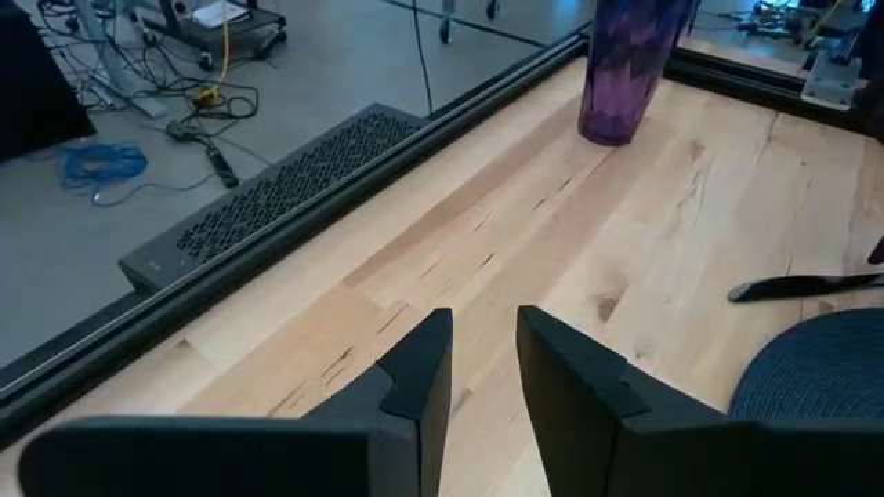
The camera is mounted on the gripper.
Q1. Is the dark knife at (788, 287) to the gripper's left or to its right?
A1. Right, judging by the image.

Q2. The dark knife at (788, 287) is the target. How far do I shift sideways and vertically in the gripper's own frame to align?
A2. Shift 0.257 m right and 0.088 m down.

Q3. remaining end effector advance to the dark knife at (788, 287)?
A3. About 0.221 m along the axis.

